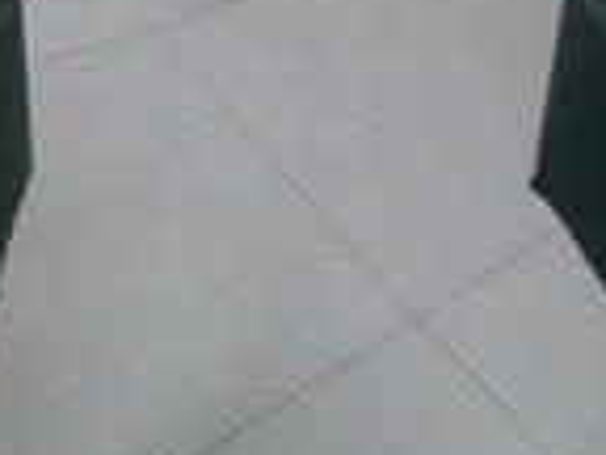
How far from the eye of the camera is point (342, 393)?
0.161 metres

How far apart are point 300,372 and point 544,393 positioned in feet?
0.148

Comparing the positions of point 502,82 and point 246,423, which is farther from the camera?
point 502,82

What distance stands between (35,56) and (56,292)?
63 mm

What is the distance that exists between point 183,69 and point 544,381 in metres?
0.100

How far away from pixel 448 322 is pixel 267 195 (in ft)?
0.140

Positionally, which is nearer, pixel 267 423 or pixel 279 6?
pixel 267 423

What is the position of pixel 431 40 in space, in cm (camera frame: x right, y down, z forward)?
(3.2, -4.8, 23.1)

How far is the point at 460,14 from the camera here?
24.1cm

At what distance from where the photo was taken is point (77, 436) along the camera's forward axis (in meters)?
0.144

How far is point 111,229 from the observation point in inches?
6.71

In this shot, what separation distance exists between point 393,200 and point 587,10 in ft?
0.299

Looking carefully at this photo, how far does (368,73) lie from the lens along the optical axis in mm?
216

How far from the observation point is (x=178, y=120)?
0.193 metres

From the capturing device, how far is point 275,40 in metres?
0.217

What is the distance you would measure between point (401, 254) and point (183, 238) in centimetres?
4.3

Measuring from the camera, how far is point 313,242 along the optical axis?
0.180 m

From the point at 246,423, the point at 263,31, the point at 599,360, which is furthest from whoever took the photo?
the point at 263,31

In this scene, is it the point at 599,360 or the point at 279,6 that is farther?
the point at 279,6

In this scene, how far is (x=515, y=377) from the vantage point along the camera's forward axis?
171 mm

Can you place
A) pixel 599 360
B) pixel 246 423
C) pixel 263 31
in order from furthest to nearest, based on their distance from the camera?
pixel 263 31
pixel 599 360
pixel 246 423

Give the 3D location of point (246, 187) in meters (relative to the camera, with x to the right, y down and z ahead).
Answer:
(-0.012, -0.008, 0.185)

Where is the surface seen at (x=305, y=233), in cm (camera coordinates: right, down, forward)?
(0.0, 0.1, 18.1)
